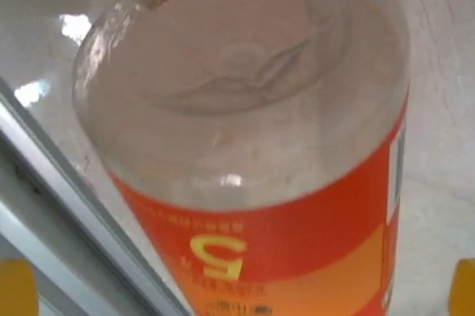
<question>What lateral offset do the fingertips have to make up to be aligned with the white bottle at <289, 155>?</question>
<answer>0.6cm right</answer>
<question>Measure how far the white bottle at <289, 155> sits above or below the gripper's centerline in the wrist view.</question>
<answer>3.3cm up</answer>
